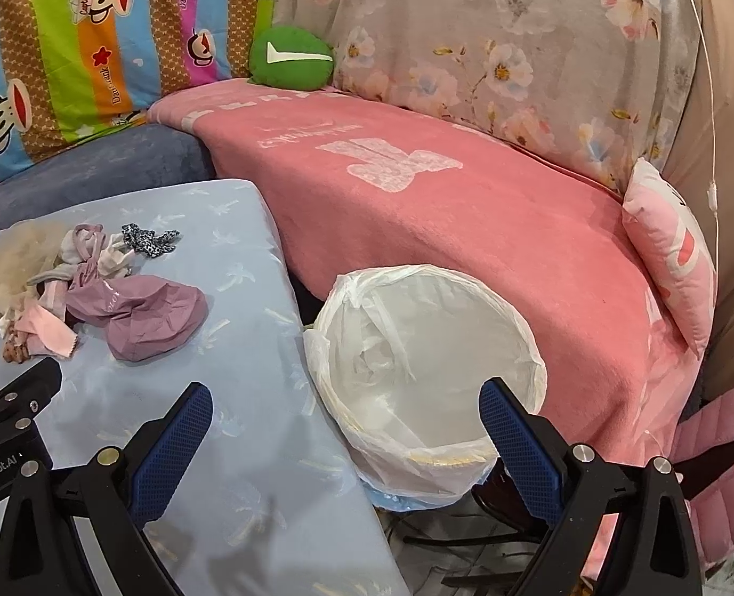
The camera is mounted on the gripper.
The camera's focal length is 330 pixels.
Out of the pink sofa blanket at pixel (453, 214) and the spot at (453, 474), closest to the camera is the spot at (453, 474).
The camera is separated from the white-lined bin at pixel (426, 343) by 463 mm.
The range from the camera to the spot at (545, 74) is 666 mm.
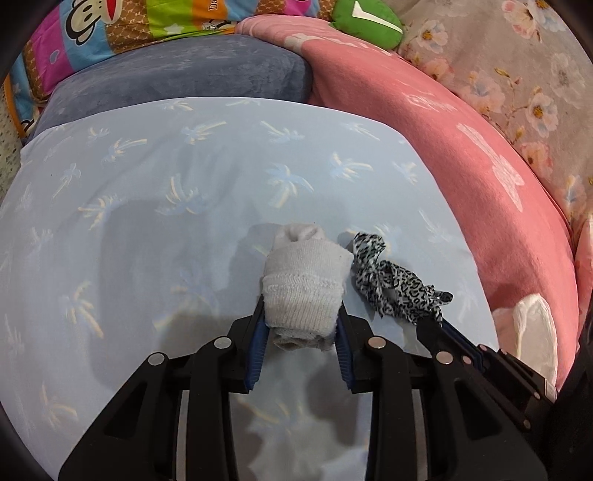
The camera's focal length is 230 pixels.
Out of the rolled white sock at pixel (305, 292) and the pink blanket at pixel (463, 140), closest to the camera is the rolled white sock.
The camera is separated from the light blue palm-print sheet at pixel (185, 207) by 162 mm.
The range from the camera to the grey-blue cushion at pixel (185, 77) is 326 mm.
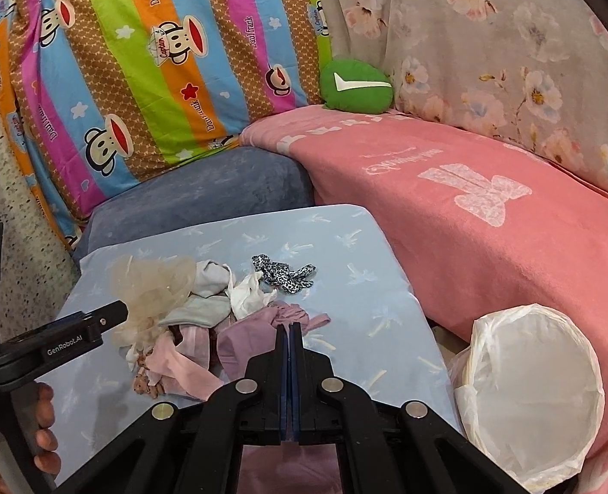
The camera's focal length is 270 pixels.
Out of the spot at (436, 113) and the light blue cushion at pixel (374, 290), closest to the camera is the light blue cushion at pixel (374, 290).
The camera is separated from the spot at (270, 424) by 63 mm.
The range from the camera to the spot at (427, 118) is 1018 mm.
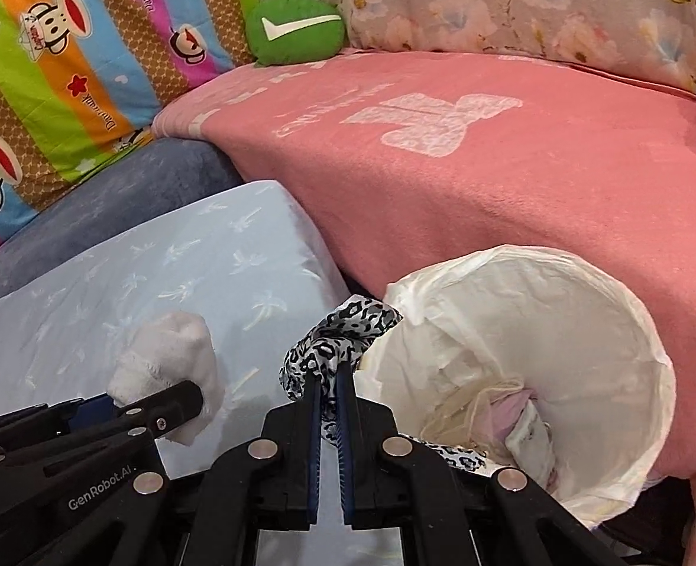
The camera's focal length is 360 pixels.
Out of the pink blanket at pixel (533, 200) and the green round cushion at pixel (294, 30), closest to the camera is the pink blanket.
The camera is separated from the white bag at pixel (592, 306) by 280 mm.
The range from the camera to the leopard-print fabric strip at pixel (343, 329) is 140 mm.
